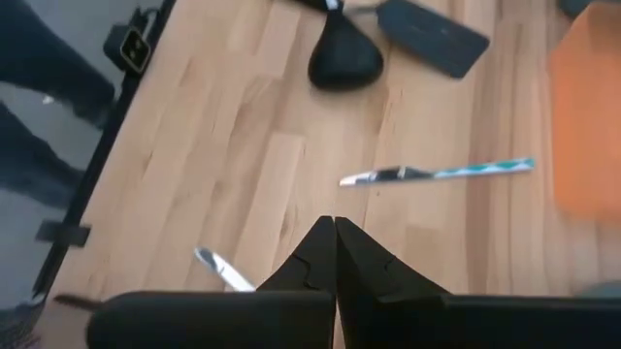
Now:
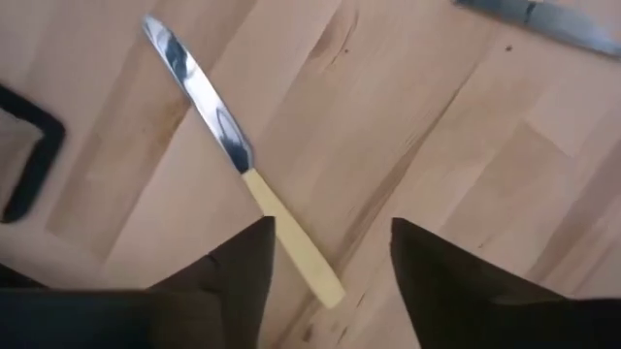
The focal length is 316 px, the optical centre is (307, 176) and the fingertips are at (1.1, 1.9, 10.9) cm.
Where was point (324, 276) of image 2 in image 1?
out of view
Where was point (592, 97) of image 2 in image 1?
[436, 200]
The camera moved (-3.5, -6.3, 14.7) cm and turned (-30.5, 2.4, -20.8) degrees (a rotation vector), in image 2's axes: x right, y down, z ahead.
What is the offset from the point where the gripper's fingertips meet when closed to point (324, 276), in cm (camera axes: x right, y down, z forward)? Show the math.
In image 1: out of view, so can't triangulate
Depth by eye ≈ 21.4 cm
Right of the camera = (x - centre x) × depth / focal length = (324 - 307) × 21.4 / 316 = 1.2 cm
Down from the camera = (y - centre y) × depth / focal length = (276 - 176) × 21.4 / 316 = 6.8 cm
From the fingertips = (right, down, depth) - fingertips = (1.2, 6.8, 21.4) - (1.1, 1.9, 10.9) = (0.1, 4.9, 10.5) cm
Between the fingers? no
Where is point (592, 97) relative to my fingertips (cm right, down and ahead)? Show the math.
In image 1: (436, 200)
Lens distortion: small
Without the rotation = (436, 200) rotated by (30.5, -2.4, 20.8) degrees = (443, 74)
Disparity in x = 443 - 592 = -149 px
Pixels from centre = 443 - 307 = 136 px
Depth = (focal length × move right - pixels from centre × move ahead) / disparity = (316 × (-3.5) - 136 × 14.7) / (-149) = (-1106 - 1999.2) / (-149) = -3105.2 / (-149) = 20.8 cm
Right of the camera ≈ 19.0 cm
Down from the camera ≈ -5.3 cm
From the fingertips = (right, down, depth) - fingertips = (19.0, -5.3, 20.8) - (1.1, 1.9, 10.9) = (17.9, -7.2, 9.9) cm
Between the fingers? no
